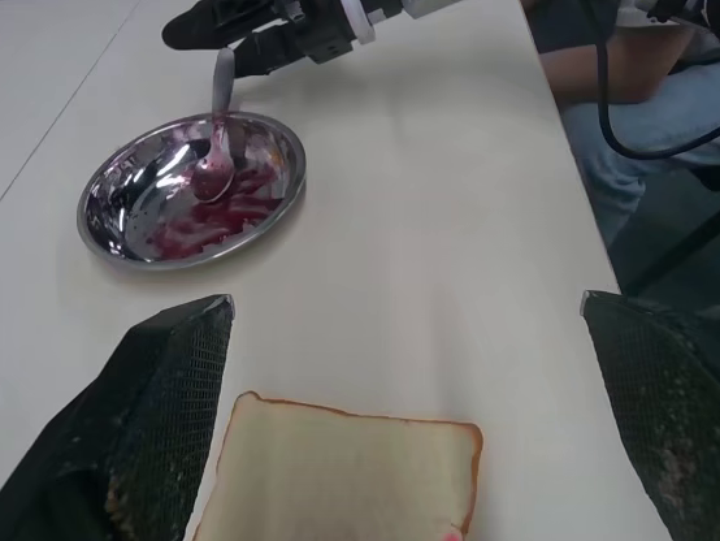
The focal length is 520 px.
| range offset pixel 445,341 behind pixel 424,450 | 4.2 centimetres. |
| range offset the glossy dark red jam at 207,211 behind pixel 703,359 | 25.4 centimetres. |
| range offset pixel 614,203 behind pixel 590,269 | 50.3 centimetres. |
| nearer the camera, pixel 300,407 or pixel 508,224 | Pixel 300,407. |
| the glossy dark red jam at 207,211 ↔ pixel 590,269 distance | 22.4 centimetres. |
